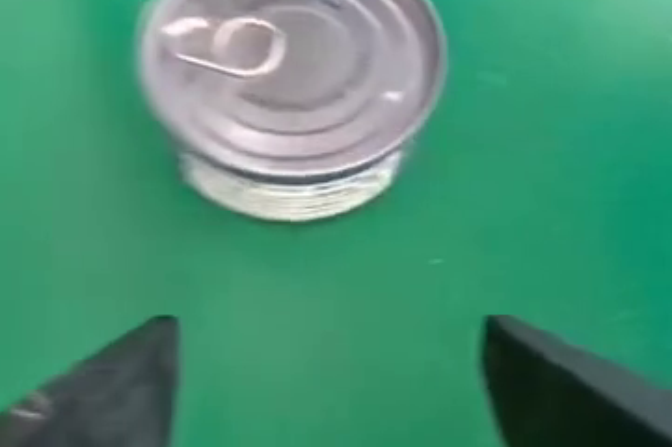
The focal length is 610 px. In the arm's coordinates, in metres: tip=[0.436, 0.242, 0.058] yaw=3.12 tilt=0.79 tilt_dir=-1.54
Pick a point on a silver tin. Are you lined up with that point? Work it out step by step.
Silver tin: pixel (293, 51)
Where the gripper would land if lowered straight down: (338, 411)
Error right in the image ≈ -0.011 m
Error up in the image ≈ 0.094 m
Image right, in the arm's axes = (cos(yaw), sin(yaw)) = (cos(3.12), sin(3.12)) = (-1.000, 0.022)
Image up, in the arm's axes = (-sin(yaw), cos(yaw)) = (-0.022, -1.000)
Move = error right × image right + error up × image up = -0.011 × (-1.000, 0.022) + 0.094 × (-0.022, -1.000) = (0.009, -0.094) m
New position = tip + move = (0.436, 0.242) + (0.009, -0.094) = (0.445, 0.148) m
Distance to move = √(0.009² + (-0.094)²) = 0.094 m
Lined up (within 0.02 m)? 0.094 ≥ 0.02, so no
